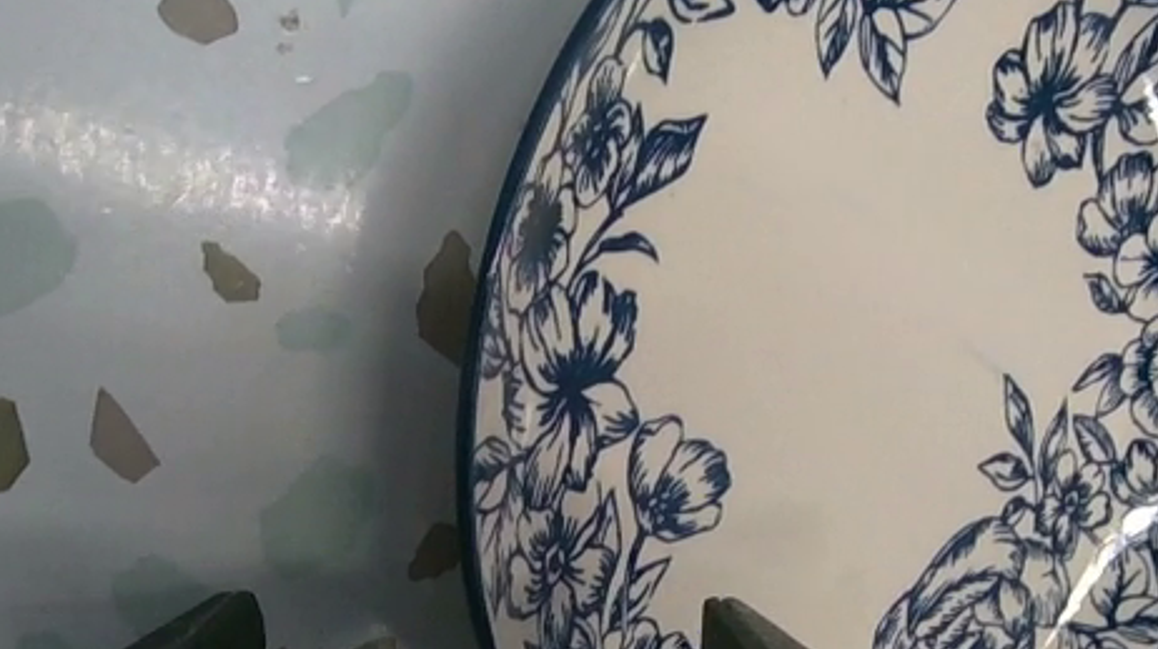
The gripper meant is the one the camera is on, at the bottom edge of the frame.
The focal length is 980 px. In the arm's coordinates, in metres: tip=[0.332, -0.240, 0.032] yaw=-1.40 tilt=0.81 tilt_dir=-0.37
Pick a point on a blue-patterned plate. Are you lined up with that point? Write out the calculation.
Blue-patterned plate: at (876, 266)
Where the gripper would land if lowered straight down: (478, 622)
Error right in the picture ≈ 0.095 m
Error up in the picture ≈ 0.056 m
Picture right, in the arm's axes = (cos(yaw), sin(yaw)) = (cos(-1.40), sin(-1.40)) = (0.170, -0.985)
Picture up, in the arm's axes = (-sin(yaw), cos(yaw)) = (0.985, 0.170)
Move = error right × picture right + error up × picture up = 0.095 × (0.170, -0.985) + 0.056 × (0.985, 0.170) = (0.071, -0.084) m
Goal = tip + move = (0.332, -0.240) + (0.071, -0.084) = (0.403, -0.324) m
Distance to move = √(0.071² + (-0.084)²) = 0.110 m
Lined up (within 0.02 m)? 0.110 ≥ 0.02, so no
